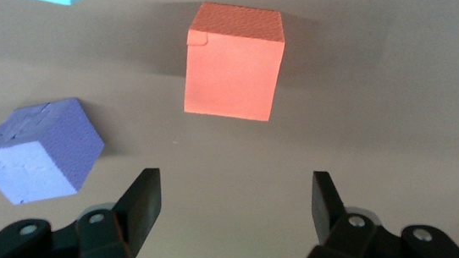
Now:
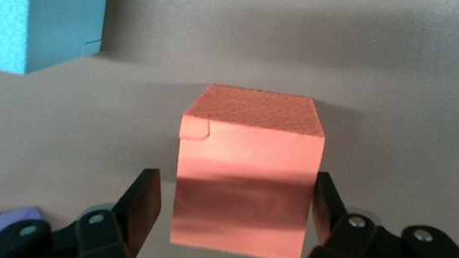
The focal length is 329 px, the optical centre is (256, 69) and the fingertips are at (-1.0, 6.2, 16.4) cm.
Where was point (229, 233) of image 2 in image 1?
[222, 105]
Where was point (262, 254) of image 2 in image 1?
[244, 116]
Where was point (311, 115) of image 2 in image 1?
[277, 26]
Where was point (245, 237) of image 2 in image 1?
[233, 107]
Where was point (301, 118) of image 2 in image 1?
[270, 29]
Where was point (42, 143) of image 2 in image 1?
[73, 51]
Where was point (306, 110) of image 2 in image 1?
[274, 22]
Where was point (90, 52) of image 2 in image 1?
out of view
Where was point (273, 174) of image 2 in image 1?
[250, 68]
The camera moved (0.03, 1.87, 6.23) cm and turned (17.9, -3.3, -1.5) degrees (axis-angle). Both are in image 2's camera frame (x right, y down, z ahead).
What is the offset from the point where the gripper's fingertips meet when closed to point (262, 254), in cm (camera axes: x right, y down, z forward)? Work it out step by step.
In image 1: (244, 116)
Lens distortion: small, but the parallax is too slight for a reliable depth
Depth: about 14.6 cm
Right of the camera = (x - centre x) * depth / focal length = (262 - 256) * 14.6 / 329 = 0.3 cm
Down from the camera = (y - centre y) * depth / focal length = (254 - 69) * 14.6 / 329 = 8.2 cm
Offset = (right, down, depth) - fingertips = (0.3, 8.2, 14.6) - (-1.0, 6.2, 16.4) = (1.3, 2.0, -1.8) cm
Would closing now pinch that exact spot? no
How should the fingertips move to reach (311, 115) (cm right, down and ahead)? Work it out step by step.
In image 1: (277, 26)
Lens distortion: small, but the parallax is too slight for a reliable depth
Depth: about 16.0 cm
Right of the camera = (x - centre x) * depth / focal length = (311 - 256) * 16.0 / 329 = 2.7 cm
Down from the camera = (y - centre y) * depth / focal length = (115 - 69) * 16.0 / 329 = 2.2 cm
Offset = (right, down, depth) - fingertips = (2.7, 2.2, 16.0) - (-1.0, 6.2, 16.4) = (3.7, -4.0, -0.4) cm
Would closing now pinch that exact spot? no
